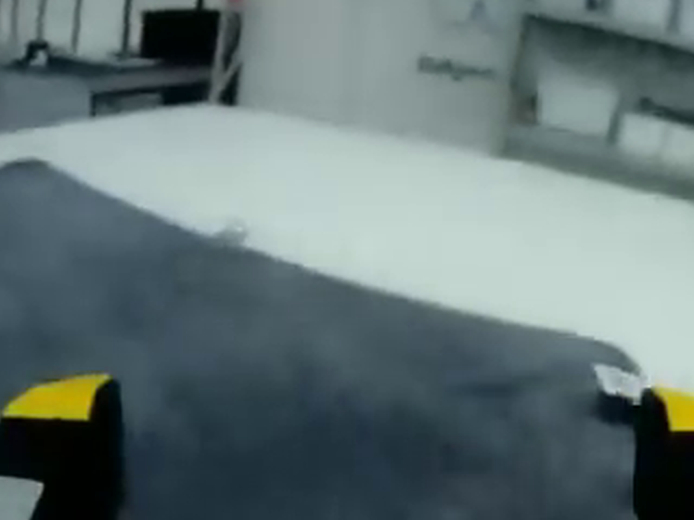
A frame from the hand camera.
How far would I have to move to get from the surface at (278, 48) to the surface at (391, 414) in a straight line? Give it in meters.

2.865

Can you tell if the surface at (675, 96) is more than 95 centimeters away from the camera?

Yes

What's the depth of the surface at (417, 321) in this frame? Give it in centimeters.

31.8

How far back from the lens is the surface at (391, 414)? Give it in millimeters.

231

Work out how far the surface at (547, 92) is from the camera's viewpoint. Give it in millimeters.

1923

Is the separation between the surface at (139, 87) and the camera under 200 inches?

Yes

